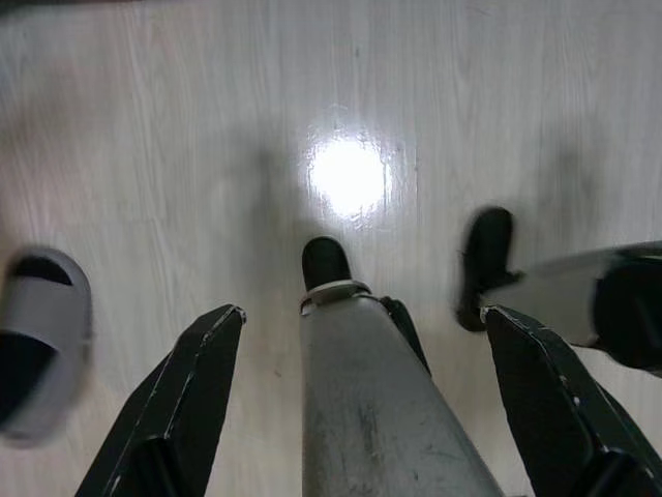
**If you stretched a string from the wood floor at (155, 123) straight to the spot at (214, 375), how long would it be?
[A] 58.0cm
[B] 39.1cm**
[A] 58.0cm

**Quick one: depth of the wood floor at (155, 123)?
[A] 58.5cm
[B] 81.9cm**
[A] 58.5cm

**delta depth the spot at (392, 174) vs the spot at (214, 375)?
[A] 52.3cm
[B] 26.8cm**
[A] 52.3cm

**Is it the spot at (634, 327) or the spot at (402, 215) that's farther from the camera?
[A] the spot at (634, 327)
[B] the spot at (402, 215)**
[B] the spot at (402, 215)

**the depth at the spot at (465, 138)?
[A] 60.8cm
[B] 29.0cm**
[A] 60.8cm

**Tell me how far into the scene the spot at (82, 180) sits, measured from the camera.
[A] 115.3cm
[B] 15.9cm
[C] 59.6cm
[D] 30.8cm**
[C] 59.6cm

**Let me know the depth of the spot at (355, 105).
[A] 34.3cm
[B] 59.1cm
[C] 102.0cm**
[B] 59.1cm

